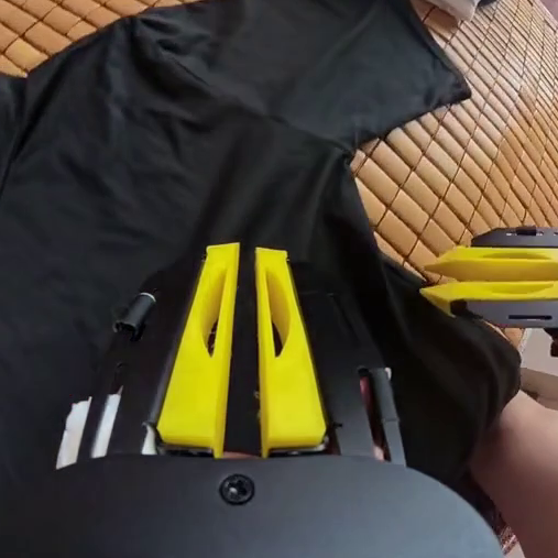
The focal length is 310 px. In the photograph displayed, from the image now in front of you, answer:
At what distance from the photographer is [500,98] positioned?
0.30 m

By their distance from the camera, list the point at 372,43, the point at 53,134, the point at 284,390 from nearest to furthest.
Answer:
the point at 284,390 < the point at 53,134 < the point at 372,43

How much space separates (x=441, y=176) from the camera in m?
0.27

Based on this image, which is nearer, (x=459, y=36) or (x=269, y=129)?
(x=269, y=129)

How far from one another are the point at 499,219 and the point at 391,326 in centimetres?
19.2

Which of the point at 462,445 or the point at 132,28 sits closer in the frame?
the point at 132,28

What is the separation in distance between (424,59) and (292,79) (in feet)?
0.55

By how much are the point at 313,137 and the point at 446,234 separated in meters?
0.16

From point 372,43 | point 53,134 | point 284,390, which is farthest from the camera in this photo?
point 372,43

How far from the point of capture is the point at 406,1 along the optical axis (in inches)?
10.19

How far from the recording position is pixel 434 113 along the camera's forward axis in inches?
10.63

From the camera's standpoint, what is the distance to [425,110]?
264 millimetres

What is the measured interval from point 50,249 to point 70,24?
21.3cm

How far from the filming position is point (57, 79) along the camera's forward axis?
172 millimetres

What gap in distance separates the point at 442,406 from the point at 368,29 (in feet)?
1.27

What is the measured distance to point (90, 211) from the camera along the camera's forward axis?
0.20 m

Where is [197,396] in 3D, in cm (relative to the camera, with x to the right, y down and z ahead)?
(-1.9, 2.8, 6.9)

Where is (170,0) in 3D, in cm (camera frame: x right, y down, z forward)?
(-9.7, -26.0, 20.2)

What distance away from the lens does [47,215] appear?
7.42 inches

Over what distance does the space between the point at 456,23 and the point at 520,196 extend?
9.55 inches

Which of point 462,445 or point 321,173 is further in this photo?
point 462,445

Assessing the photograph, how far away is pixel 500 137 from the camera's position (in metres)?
0.30

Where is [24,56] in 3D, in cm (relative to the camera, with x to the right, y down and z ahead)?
(-22.7, -19.7, 16.9)
